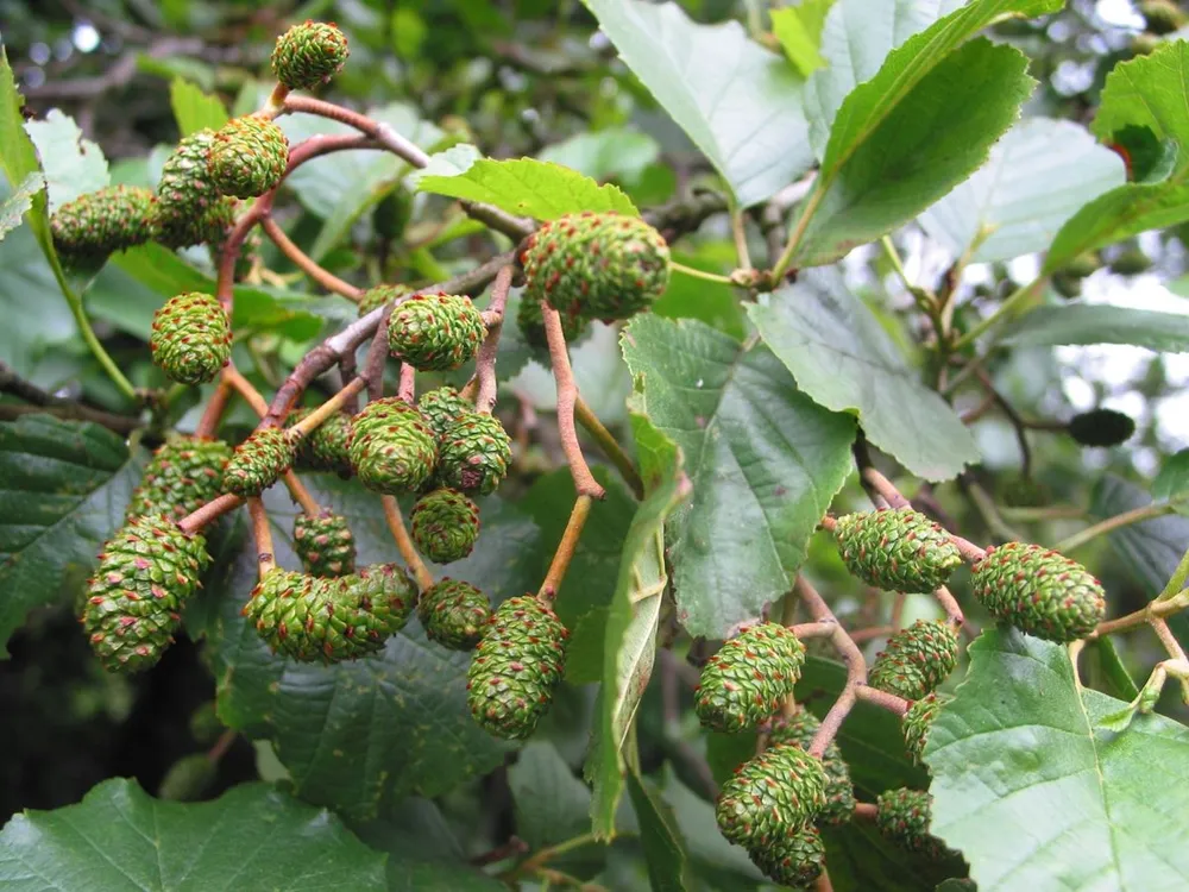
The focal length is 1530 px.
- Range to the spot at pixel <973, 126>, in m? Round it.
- 0.23 meters
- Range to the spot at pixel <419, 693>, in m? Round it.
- 0.23 meters
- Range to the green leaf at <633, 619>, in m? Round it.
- 0.18 meters
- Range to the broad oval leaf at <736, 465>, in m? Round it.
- 0.23 meters
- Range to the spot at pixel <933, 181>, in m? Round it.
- 0.24 meters
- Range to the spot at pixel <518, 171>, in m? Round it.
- 0.21 meters
